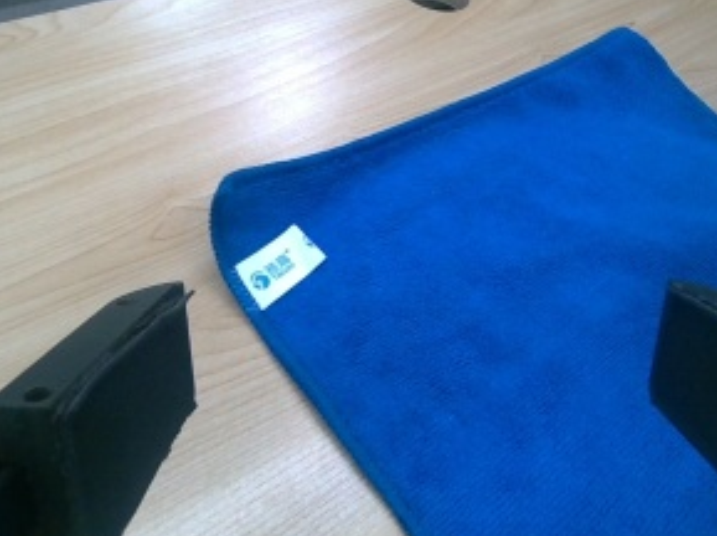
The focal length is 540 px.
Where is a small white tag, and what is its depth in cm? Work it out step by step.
Pixel: (276, 269)
Edge pixels: (246, 289), (312, 240)
Size in the image = √((312 - 246)² + (289 - 240)²) = 82 px
True size ≈ 3.6 cm
Distance = focal length × true size / size in the image = 540 × 3.6 / 82 = 23.7 cm
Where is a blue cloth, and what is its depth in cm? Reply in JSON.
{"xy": [507, 219], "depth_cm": 25.5}
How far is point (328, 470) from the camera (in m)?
0.180
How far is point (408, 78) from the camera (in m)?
0.318
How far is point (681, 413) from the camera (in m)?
0.091
